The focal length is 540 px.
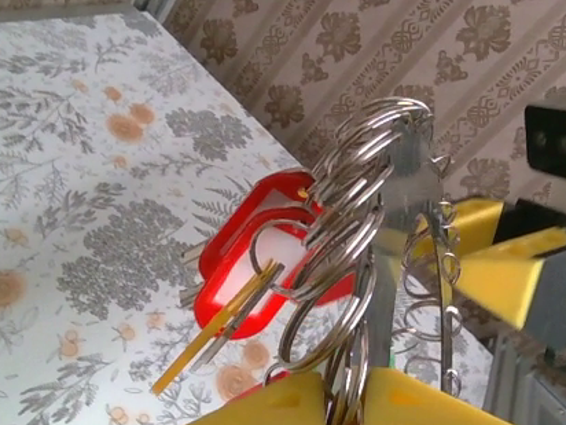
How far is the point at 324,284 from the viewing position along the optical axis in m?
0.10

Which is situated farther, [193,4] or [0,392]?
[193,4]

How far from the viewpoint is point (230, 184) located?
64.8 centimetres

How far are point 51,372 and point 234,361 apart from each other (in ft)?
0.51

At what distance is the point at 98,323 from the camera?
443mm

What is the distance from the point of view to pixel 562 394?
77.2 cm

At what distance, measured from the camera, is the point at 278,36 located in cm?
77.2

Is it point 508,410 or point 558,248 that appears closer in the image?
point 558,248

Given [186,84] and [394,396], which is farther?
[186,84]

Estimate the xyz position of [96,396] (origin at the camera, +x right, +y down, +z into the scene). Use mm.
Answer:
(-135, 134, 406)

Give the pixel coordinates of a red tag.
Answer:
(213, 306)

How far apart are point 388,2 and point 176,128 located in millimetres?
317

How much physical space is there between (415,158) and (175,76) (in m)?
0.65

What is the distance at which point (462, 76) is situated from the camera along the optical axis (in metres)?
0.67

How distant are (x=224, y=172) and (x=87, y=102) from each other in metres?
0.17

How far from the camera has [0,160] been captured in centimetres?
49.0

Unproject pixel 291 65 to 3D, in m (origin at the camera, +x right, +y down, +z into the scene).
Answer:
(0.014, -0.214, 0.779)

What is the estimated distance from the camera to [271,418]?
2.94 inches
